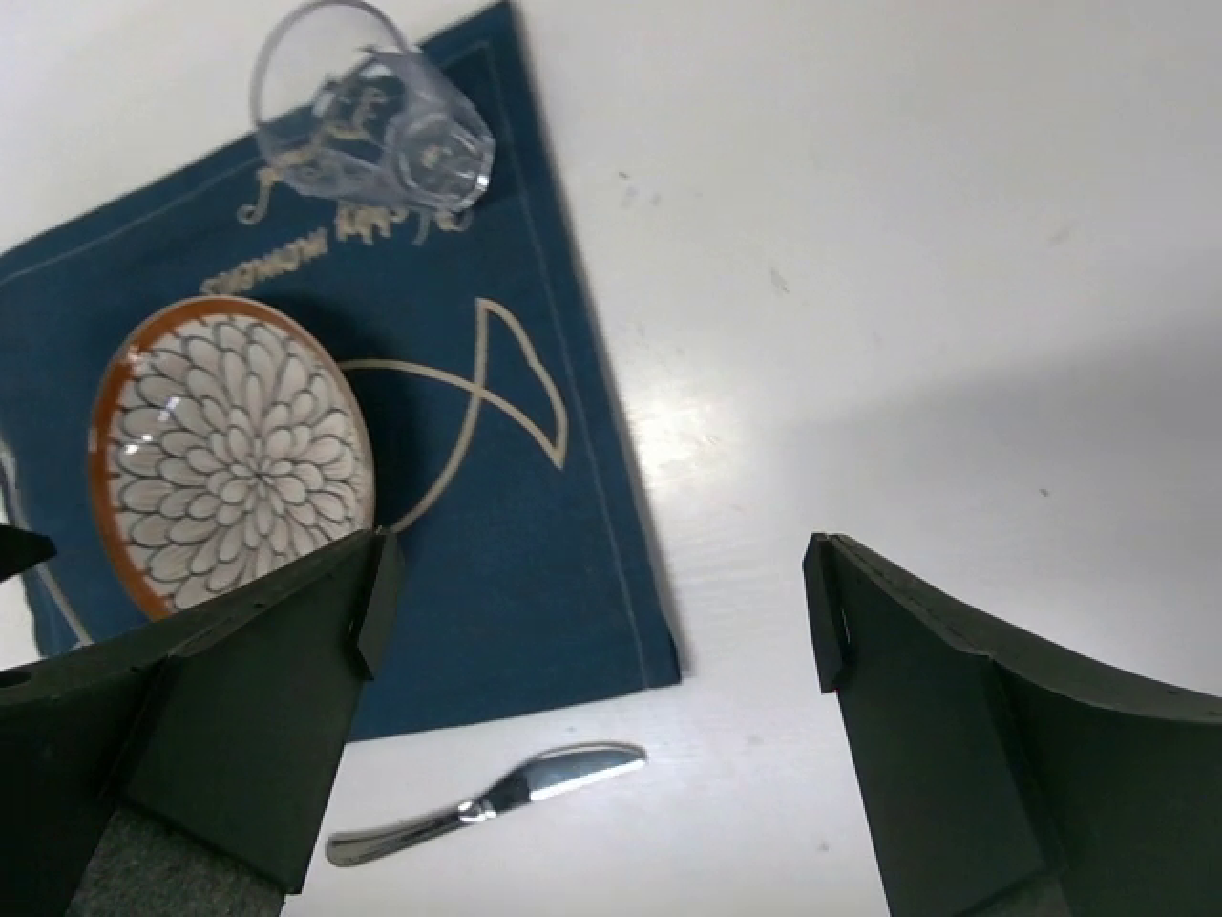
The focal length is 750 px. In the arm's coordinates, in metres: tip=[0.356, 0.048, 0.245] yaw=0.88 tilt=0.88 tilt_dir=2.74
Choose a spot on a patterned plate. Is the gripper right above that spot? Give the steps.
Patterned plate: at (231, 459)
Where the gripper would land: (773, 474)
Gap right in the picture ~ -0.323 m
Gap up in the picture ~ 0.003 m
Picture right, in the arm's axes = (cos(yaw), sin(yaw)) = (cos(0.88), sin(0.88)) = (0.637, 0.771)
Picture up, in the arm's axes = (-sin(yaw), cos(yaw)) = (-0.771, 0.637)
Move = gap right * picture right + gap up * picture up = -0.323 * (0.637, 0.771) + 0.003 * (-0.771, 0.637) = (-0.208, -0.247) m
Target = tip + move = (0.356, 0.048) + (-0.208, -0.247) = (0.148, -0.199) m
Length of the move = sqrt((-0.208)**2 + (-0.247)**2) = 0.323 m
Lined up (within 0.02 m)? 0.323 >= 0.02, so no
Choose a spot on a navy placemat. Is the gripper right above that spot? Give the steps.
Navy placemat: at (455, 325)
Where the gripper would land: (773, 474)
Gap right in the picture ~ -0.170 m
Gap up in the picture ~ 0.077 m
Picture right, in the arm's axes = (cos(yaw), sin(yaw)) = (cos(0.88), sin(0.88)) = (0.637, 0.771)
Picture up, in the arm's axes = (-sin(yaw), cos(yaw)) = (-0.771, 0.637)
Move = gap right * picture right + gap up * picture up = -0.170 * (0.637, 0.771) + 0.077 * (-0.771, 0.637) = (-0.168, -0.082) m
Target = tip + move = (0.356, 0.048) + (-0.168, -0.082) = (0.188, -0.034) m
Length of the move = sqrt((-0.168)**2 + (-0.082)**2) = 0.187 m
Lined up (within 0.02 m)? 0.187 >= 0.02, so no
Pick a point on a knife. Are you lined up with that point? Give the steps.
Knife: at (558, 772)
Where the gripper would land: (773, 474)
Gap right in the picture ~ -0.116 m
Gap up in the picture ~ -0.167 m
Picture right, in the arm's axes = (cos(yaw), sin(yaw)) = (cos(0.88), sin(0.88)) = (0.637, 0.771)
Picture up, in the arm's axes = (-sin(yaw), cos(yaw)) = (-0.771, 0.637)
Move = gap right * picture right + gap up * picture up = -0.116 * (0.637, 0.771) + (-0.167) * (-0.771, 0.637) = (0.055, -0.196) m
Target = tip + move = (0.356, 0.048) + (0.055, -0.196) = (0.411, -0.148) m
Length of the move = sqrt(0.055**2 + (-0.196)**2) = 0.204 m
Lined up (within 0.02 m)? 0.204 >= 0.02, so no
